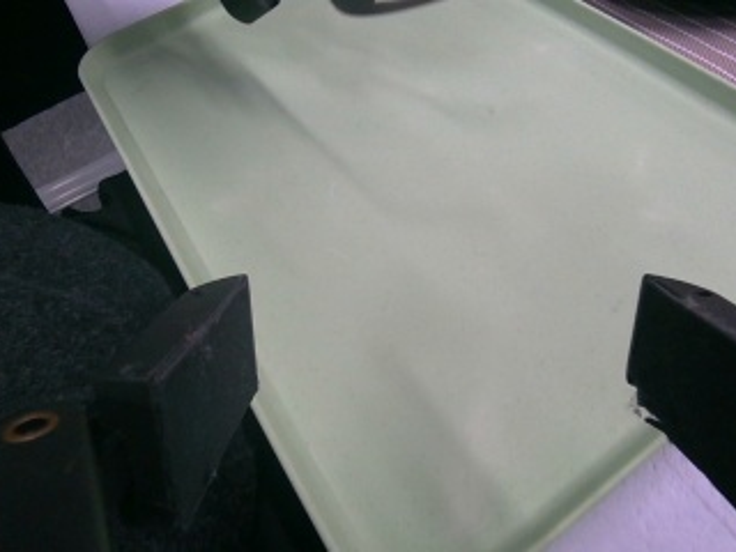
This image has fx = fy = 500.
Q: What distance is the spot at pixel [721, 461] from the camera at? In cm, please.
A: 7.5
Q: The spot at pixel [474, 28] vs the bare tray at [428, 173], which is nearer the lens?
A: bare tray at [428, 173]
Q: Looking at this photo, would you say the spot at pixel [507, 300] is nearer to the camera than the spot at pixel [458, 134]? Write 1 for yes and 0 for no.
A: 1
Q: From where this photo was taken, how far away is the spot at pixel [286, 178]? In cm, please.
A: 26.2
